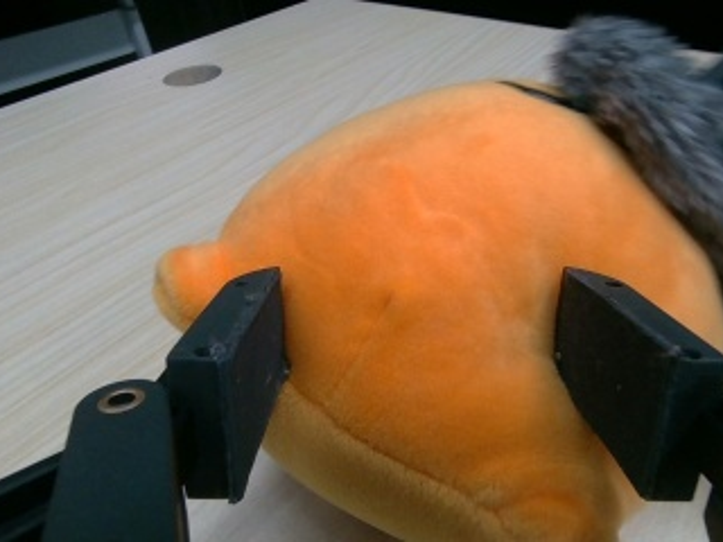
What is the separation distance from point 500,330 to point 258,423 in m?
0.045

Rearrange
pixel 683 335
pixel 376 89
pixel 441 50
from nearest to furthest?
pixel 683 335 < pixel 376 89 < pixel 441 50

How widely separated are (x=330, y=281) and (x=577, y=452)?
53mm

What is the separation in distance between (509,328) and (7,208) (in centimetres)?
30.3

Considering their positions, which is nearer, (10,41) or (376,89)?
(376,89)

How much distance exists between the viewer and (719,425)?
0.063 metres

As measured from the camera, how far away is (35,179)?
0.306m

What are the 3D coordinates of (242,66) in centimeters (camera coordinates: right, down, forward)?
(-10.2, -17.7, 42.7)

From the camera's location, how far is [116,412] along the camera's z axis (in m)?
0.062

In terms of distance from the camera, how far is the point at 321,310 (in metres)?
0.094

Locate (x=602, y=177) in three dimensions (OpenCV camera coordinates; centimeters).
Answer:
(5.7, -2.2, 11.3)

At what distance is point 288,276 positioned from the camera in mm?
98

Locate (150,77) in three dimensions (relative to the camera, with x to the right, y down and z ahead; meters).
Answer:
(-0.181, -0.166, 0.425)

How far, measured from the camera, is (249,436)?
0.247 ft

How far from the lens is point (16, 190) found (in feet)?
0.979

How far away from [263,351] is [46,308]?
7.21 inches

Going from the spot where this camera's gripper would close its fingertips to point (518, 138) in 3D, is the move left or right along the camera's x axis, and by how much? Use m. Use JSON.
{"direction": "right", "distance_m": 0.023}

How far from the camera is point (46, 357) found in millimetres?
198

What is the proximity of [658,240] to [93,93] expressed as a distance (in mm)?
441

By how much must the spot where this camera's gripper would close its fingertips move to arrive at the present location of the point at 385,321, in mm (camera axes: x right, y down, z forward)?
(-9, 2, -24)

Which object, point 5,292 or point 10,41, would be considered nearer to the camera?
point 5,292

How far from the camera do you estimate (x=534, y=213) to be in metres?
0.096

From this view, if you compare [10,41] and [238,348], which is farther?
[10,41]

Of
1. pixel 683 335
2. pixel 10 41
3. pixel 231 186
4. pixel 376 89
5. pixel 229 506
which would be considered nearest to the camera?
pixel 683 335

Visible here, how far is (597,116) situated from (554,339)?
6.7cm

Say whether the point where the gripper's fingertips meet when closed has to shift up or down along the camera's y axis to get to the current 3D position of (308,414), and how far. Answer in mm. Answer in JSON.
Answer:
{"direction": "down", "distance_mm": 19}

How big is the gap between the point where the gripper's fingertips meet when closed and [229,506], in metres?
0.089
